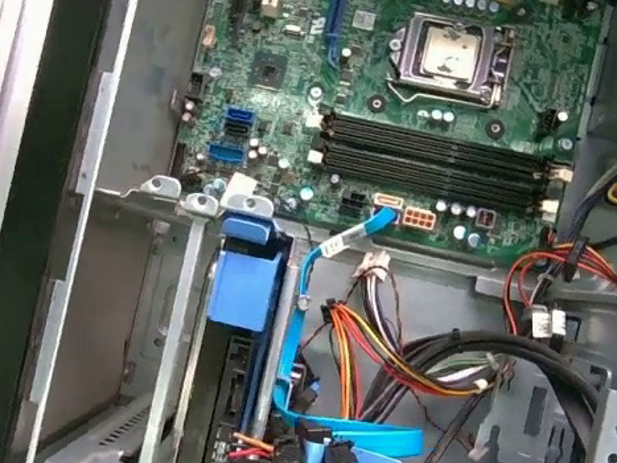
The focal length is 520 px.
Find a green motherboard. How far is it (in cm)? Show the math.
Pixel: (412, 72)
Endpoints: (204, 30), (584, 109)
Apparent size = √((584 - 204)² + (109 - 30)²) = 388 px
Real size ≈ 25.6 cm
Depth = focal length · real size / apparent size = 520 · 25.6 / 388 = 34.3 cm
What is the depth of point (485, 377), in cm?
28.7
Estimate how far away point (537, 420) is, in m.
0.291
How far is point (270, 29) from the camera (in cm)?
35.0
